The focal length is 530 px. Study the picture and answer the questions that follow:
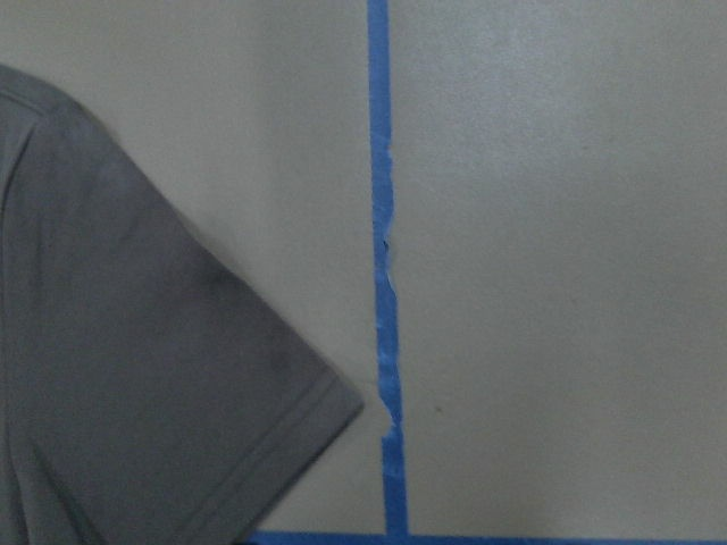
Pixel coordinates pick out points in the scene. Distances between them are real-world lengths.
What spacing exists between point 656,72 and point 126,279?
0.867 feet

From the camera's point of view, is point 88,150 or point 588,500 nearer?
point 588,500

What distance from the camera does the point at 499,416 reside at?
0.228 m

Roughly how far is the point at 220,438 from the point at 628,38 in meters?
0.261

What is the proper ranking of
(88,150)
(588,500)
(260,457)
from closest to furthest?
(588,500), (260,457), (88,150)

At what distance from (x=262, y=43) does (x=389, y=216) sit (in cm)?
10.9

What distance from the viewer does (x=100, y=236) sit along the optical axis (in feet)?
0.862

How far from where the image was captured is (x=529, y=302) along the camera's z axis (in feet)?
0.754

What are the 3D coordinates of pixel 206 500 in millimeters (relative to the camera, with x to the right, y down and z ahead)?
(-74, 108, 246)

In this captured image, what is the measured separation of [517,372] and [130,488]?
0.626 feet

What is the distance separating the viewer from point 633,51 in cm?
23.2

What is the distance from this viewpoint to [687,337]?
0.715 ft

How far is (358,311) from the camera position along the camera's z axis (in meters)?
0.242

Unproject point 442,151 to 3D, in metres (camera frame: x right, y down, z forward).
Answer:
(0.036, -0.055, 0.242)

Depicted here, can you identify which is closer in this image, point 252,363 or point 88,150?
point 252,363

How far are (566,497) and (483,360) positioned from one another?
6.6 centimetres

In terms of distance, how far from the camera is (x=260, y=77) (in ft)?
0.854

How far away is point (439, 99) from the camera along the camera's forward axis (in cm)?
24.4

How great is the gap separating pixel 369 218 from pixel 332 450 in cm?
10.7

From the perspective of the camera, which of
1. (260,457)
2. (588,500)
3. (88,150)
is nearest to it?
(588,500)

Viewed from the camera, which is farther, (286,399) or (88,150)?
(88,150)

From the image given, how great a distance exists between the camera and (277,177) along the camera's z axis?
25.4 centimetres

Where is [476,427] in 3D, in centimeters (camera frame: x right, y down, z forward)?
(4.9, 6.8, 22.9)
